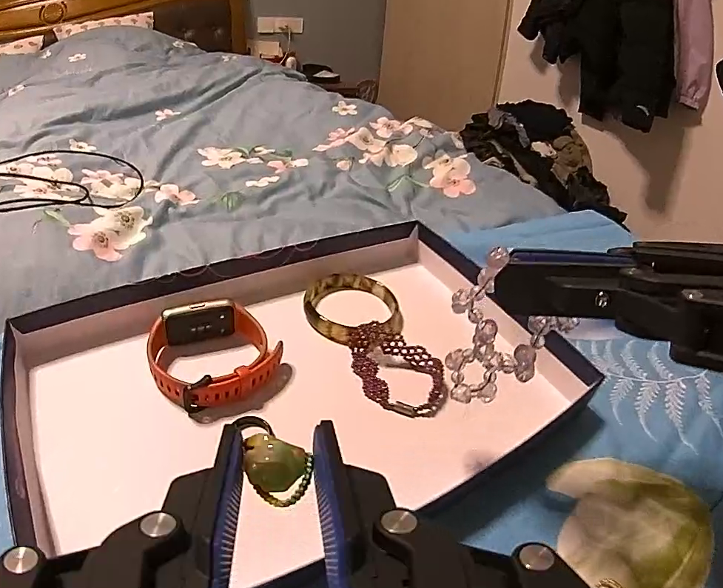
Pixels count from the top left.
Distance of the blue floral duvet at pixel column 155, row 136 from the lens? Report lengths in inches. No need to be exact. 34 inches
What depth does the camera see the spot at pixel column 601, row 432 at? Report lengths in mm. 246 millimetres
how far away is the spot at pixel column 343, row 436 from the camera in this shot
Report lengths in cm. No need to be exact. 22 centimetres
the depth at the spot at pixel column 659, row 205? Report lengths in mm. 1359 millimetres
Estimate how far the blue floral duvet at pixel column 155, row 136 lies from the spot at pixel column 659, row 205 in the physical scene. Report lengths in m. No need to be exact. 1.59 metres
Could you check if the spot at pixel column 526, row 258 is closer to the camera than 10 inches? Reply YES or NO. YES
